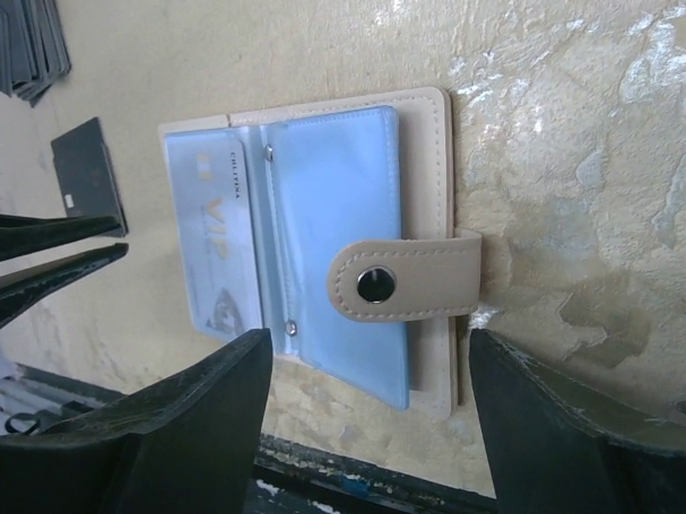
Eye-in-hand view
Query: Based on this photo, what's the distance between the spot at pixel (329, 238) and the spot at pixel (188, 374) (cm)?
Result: Just about 7.6 cm.
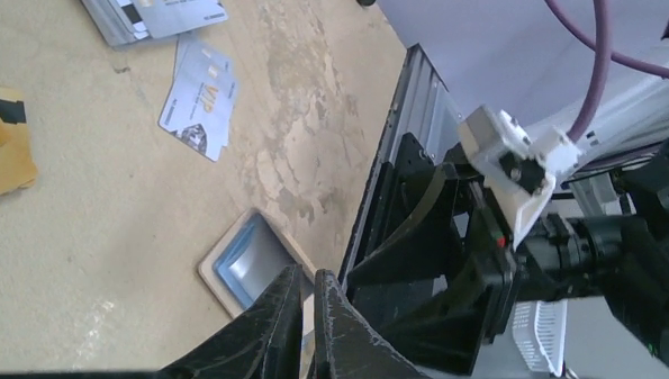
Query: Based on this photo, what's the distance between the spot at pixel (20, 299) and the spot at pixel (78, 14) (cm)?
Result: Just about 18.8 cm.
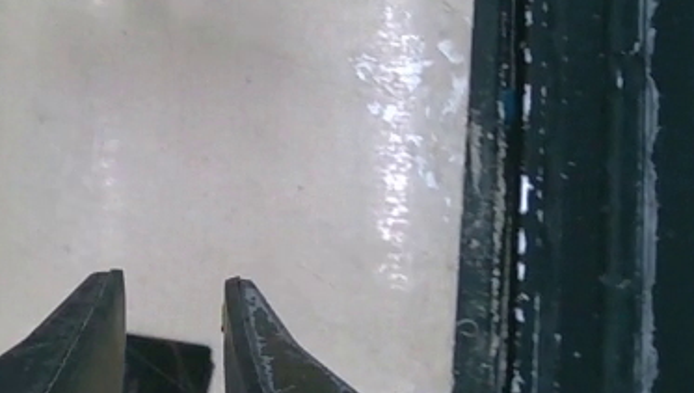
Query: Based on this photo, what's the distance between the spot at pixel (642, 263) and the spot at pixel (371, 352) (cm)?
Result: Just about 14.0 cm.
